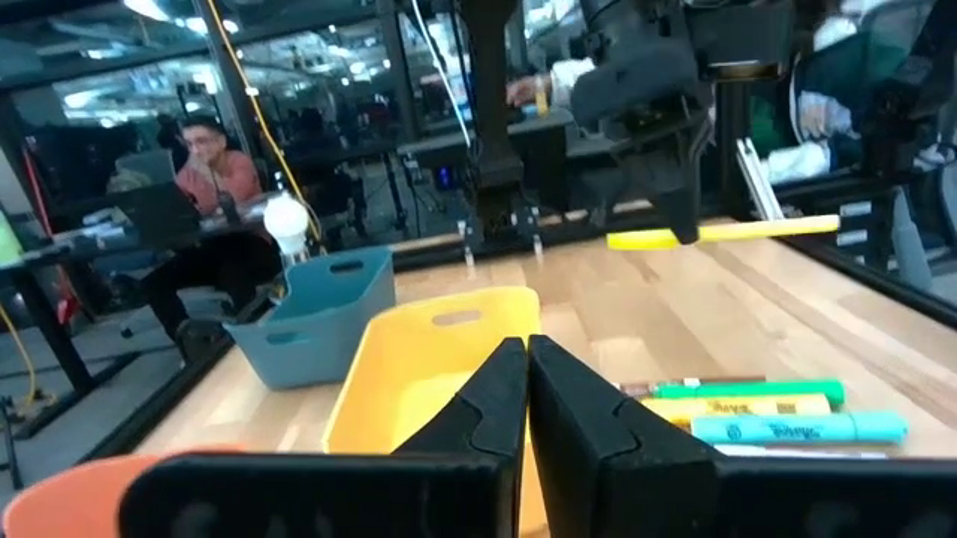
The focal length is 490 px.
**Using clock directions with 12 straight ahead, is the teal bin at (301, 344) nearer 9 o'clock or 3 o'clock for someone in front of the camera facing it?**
3 o'clock

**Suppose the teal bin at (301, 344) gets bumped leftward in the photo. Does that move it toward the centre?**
no

